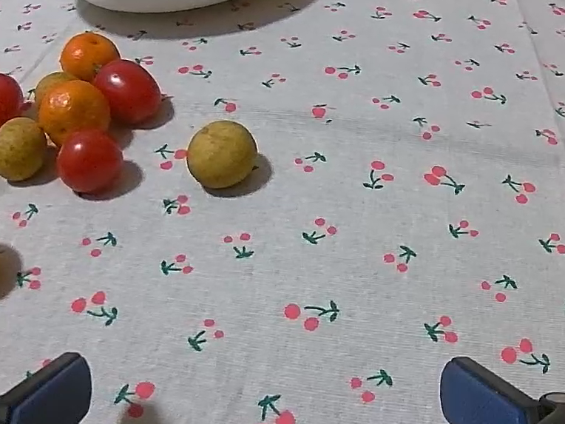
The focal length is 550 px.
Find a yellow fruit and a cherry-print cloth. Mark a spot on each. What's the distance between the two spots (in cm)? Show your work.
Yellow fruit: at (220, 157), depth ≈ 22.2 cm
Cherry-print cloth: at (446, 194), depth ≈ 23.2 cm
Gap in the image plane ≈ 9.8 cm
Depth gap = 23.2 - 22.2 = 1.0 cm
Straight-line distance = √(gap in the image plane² + depth gap²) = √(9.8² + 1.0²) = 9.9 cm
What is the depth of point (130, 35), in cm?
32.6
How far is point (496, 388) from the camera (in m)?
0.11
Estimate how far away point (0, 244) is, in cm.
22.0
